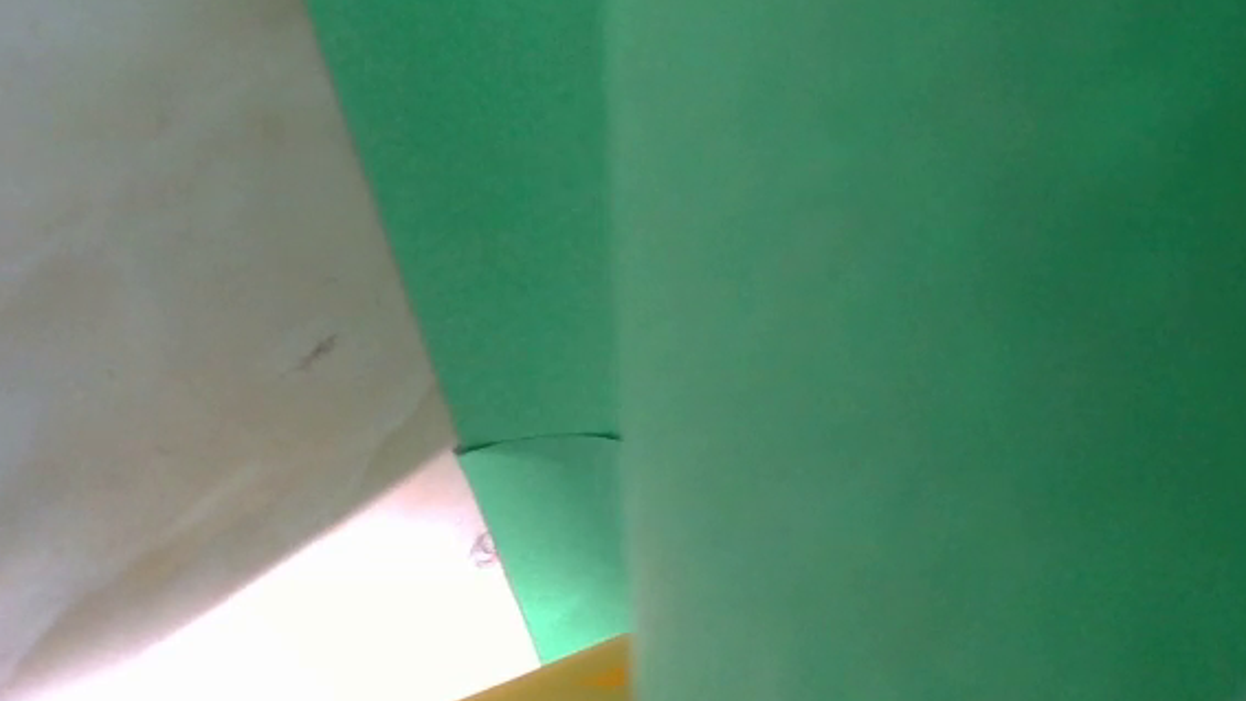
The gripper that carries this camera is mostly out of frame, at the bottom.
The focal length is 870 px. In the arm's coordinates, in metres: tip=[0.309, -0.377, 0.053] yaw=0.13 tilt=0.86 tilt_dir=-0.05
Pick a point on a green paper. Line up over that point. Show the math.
Green paper: at (546, 493)
Where the gripper would land: (483, 525)
Error right in the picture ≈ 0.008 m
Error up in the picture ≈ 0.004 m
Picture right, in the arm's axes = (cos(yaw), sin(yaw)) = (cos(0.13), sin(0.13)) = (0.992, 0.130)
Picture up, in the arm's axes = (-sin(yaw), cos(yaw)) = (-0.130, 0.992)
Move = error right * picture right + error up * picture up = 0.008 * (0.992, 0.130) + 0.004 * (-0.130, 0.992) = (0.007, 0.005) m
Target = tip + move = (0.309, -0.377) + (0.007, 0.005) = (0.316, -0.372) m
Length of the move = sqrt(0.007^2 + 0.005^2) = 0.009 m
Lined up to begin with (within 0.02 m)? 0.009 < 0.02, so yes
